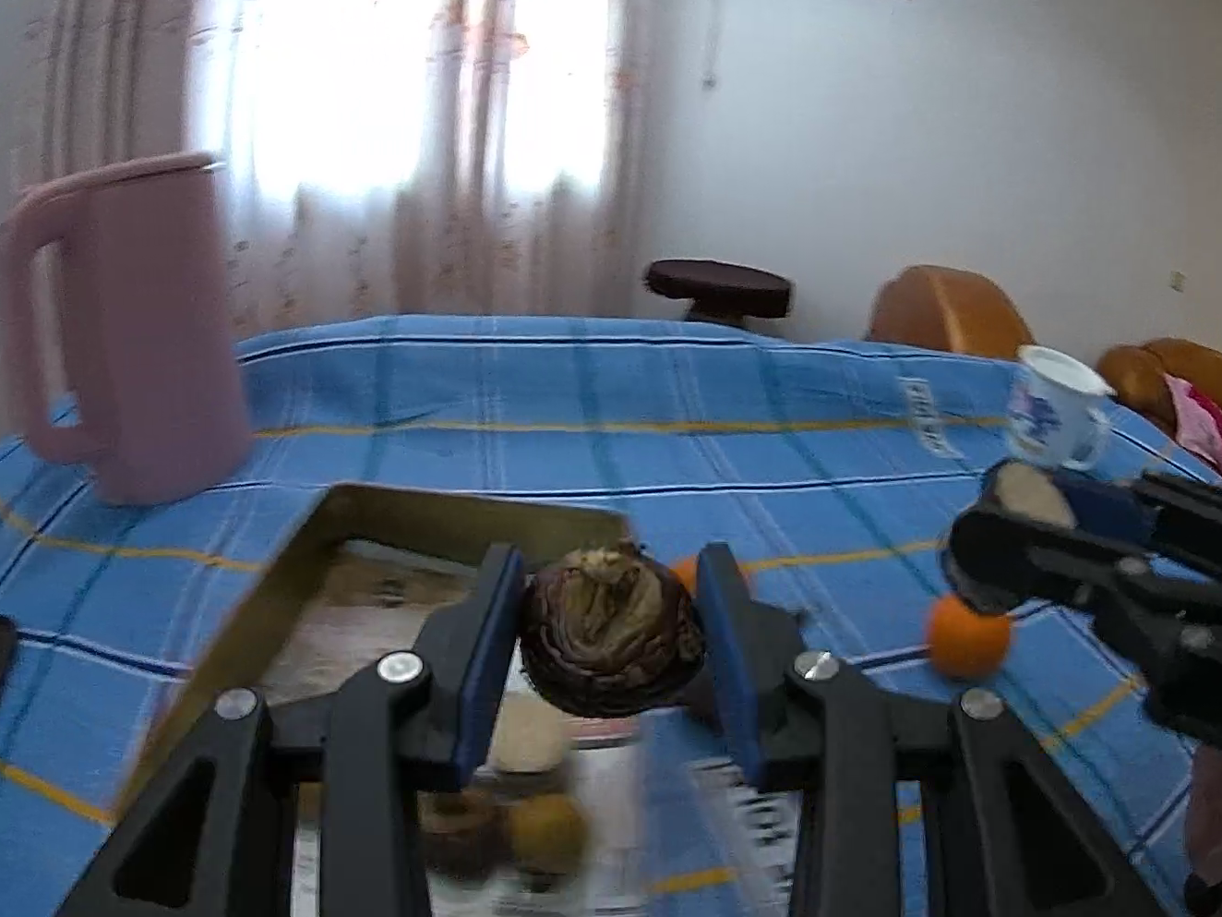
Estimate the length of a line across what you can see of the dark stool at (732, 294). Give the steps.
Physical size ≈ 57.4 cm
Edges: (644, 282), (790, 302)
Size in pixels = √((790 − 644)² + (302 − 282)²) = 147 px
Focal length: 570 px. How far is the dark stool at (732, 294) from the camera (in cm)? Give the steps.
Depth = focal length × physical size / size in pixels = 570 × 57.4 / 147 = 222.6 cm
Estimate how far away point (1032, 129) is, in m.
1.763
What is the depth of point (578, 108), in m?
1.926
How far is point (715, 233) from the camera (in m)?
2.503
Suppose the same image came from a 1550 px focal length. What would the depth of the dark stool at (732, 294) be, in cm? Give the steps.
Depth = focal length × physical size / size in pixels = 1550 × 57.4 / 147 = 605.2 cm
